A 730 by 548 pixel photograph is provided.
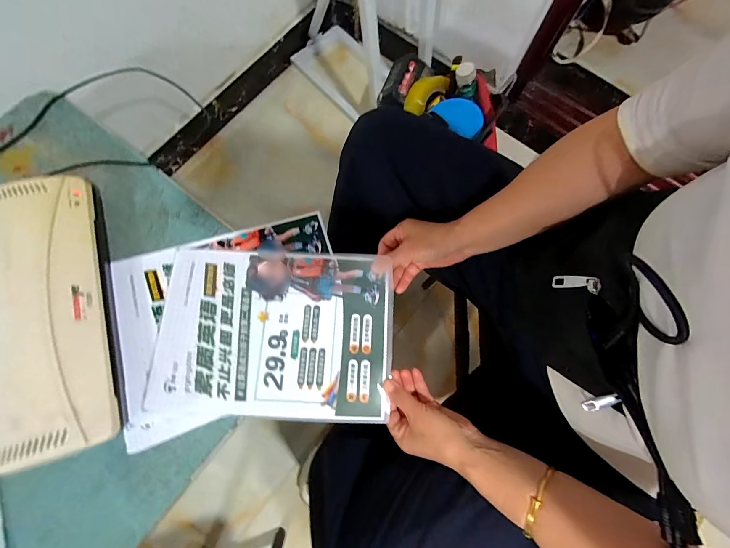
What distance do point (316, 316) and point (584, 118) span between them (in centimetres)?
111.9

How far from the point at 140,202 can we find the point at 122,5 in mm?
1328

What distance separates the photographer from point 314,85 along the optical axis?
3.529 feet

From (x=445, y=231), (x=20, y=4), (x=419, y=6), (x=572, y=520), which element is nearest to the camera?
(x=572, y=520)

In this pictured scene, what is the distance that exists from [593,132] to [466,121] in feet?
1.32

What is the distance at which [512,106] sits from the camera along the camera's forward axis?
40.48 inches

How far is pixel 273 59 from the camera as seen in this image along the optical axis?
1.04 meters

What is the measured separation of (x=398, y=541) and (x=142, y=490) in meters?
0.30

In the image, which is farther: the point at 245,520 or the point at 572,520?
the point at 245,520

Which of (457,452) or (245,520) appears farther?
(245,520)

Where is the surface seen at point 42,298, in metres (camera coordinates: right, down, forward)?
(-0.371, 0.028, 0.381)

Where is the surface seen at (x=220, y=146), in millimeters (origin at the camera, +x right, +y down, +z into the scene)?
(-447, -393, 1020)

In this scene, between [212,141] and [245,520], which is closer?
[245,520]

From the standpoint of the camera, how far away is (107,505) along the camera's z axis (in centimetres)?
38.1

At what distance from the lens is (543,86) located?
3.433ft

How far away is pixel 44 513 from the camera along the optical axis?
379 millimetres

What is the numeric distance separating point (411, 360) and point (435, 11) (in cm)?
95.1

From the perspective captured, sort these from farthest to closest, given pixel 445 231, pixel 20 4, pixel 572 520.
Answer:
pixel 20 4, pixel 445 231, pixel 572 520

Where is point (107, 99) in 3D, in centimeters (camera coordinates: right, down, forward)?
(-64.3, -43.6, 82.5)

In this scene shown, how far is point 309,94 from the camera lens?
107.0 cm

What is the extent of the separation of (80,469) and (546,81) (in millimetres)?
1394

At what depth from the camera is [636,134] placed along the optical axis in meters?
0.29

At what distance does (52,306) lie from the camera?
0.38 meters
